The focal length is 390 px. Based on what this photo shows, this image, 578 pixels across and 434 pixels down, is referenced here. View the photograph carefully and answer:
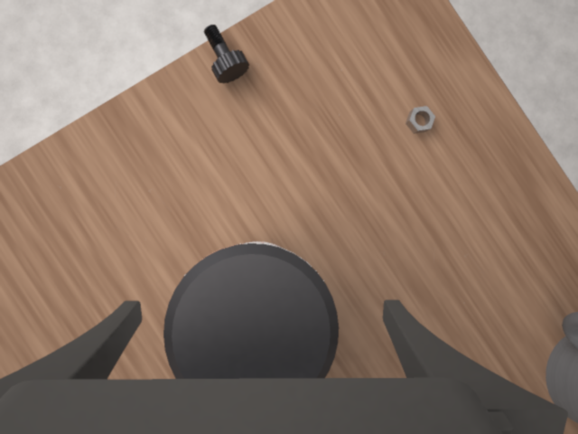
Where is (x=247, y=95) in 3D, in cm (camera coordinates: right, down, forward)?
(-2.9, -8.4, 27.4)

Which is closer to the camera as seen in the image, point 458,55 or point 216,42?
point 216,42

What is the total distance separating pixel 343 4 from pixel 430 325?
234 mm

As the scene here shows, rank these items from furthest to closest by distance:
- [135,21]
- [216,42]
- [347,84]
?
[135,21]
[347,84]
[216,42]

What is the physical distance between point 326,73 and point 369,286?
151mm

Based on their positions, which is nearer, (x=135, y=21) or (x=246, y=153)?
(x=246, y=153)

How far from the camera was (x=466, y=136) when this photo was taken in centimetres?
28.2

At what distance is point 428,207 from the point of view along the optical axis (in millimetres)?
277

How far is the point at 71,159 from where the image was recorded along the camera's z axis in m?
0.26

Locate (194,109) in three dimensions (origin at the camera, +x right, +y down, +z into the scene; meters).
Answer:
(-0.065, -0.073, 0.271)

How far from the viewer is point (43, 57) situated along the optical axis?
1.11 m

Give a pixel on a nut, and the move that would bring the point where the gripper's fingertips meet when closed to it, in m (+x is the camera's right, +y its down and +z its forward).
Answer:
(426, 117), offset (0.108, -0.110, 0.106)

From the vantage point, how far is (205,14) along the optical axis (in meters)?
1.14

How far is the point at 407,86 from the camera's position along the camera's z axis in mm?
281

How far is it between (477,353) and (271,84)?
0.770ft

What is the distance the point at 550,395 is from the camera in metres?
0.27

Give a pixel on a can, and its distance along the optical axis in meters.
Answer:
(251, 317), 0.145 meters

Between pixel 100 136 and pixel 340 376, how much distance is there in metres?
0.23

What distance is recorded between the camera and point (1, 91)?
1095 millimetres

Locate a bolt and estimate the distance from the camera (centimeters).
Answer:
[227, 60], 25.1 centimeters
